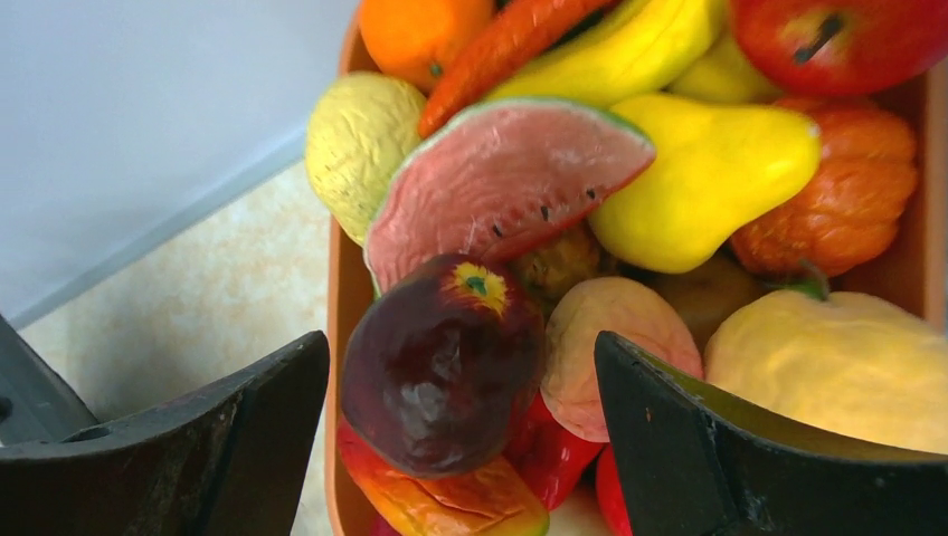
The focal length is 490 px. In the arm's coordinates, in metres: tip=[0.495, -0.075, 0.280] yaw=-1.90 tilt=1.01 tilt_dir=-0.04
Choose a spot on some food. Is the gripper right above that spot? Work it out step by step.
Food: pixel (443, 365)
Where the gripper would land: (461, 337)
Gap right in the image ≈ -0.005 m
Gap up in the image ≈ -0.009 m
Image right, in the arm's axes = (cos(yaw), sin(yaw)) = (cos(-1.90), sin(-1.90)) = (-0.323, -0.946)
Image up, in the arm's axes = (-sin(yaw), cos(yaw)) = (0.946, -0.323)
Move = gap right × image right + gap up × image up = -0.005 × (-0.323, -0.946) + (-0.009) × (0.946, -0.323) = (-0.007, 0.008) m
Target = tip + move = (0.495, -0.075) + (-0.007, 0.008) = (0.488, -0.067) m
Length of the move = √((-0.007)² + 0.008²) = 0.011 m
Lined up (within 0.02 m)? 0.011 < 0.02, so yes
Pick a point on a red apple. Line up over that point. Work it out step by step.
Red apple: pixel (834, 47)
Where the gripper would land: (461, 337)
Gap right in the image ≈ 0.111 m
Gap up in the image ≈ 0.095 m
Image right, in the arm's axes = (cos(yaw), sin(yaw)) = (cos(-1.90), sin(-1.90)) = (-0.323, -0.946)
Image up, in the arm's axes = (-sin(yaw), cos(yaw)) = (0.946, -0.323)
Move = gap right × image right + gap up × image up = 0.111 × (-0.323, -0.946) + 0.095 × (0.946, -0.323) = (0.054, -0.136) m
Target = tip + move = (0.495, -0.075) + (0.054, -0.136) = (0.549, -0.211) m
Length of the move = √(0.054² + (-0.136)²) = 0.146 m
Lined up already (within 0.02 m)? 0.146 ≥ 0.02, so no
